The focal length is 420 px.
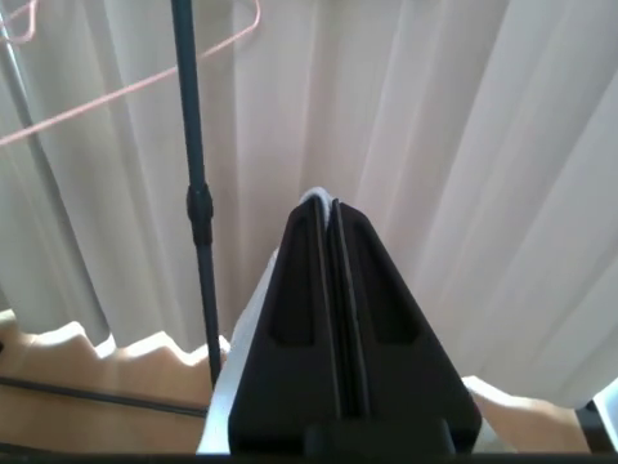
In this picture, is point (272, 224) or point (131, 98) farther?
point (272, 224)

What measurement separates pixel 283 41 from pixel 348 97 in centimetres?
13.8

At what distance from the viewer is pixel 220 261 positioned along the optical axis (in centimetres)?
101.9

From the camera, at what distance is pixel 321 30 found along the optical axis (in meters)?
0.663

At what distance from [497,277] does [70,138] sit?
939 millimetres

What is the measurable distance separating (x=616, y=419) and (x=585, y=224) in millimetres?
667

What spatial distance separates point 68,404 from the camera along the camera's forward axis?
1.122 m

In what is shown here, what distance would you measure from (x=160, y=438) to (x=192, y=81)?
3.236 feet

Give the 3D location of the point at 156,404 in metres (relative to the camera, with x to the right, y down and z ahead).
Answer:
(-0.423, 0.476, 1.145)

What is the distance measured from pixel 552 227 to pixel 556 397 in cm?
67.3

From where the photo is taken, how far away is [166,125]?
2.558 ft

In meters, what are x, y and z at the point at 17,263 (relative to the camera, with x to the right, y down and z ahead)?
(-0.758, 0.082, 1.061)

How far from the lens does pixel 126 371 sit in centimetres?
121.6

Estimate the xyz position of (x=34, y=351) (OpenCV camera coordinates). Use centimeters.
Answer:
(-83.1, 36.0, 123.4)

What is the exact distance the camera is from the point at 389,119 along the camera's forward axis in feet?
2.358

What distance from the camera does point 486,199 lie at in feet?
2.639

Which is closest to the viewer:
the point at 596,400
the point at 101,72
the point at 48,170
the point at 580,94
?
the point at 580,94

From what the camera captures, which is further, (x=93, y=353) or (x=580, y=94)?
(x=93, y=353)

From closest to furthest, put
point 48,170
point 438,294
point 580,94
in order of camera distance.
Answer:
point 580,94, point 48,170, point 438,294

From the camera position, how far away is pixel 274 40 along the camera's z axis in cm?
65.1

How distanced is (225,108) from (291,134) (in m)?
0.132

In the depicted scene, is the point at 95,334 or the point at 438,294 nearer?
the point at 438,294

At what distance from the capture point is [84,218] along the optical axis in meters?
0.923
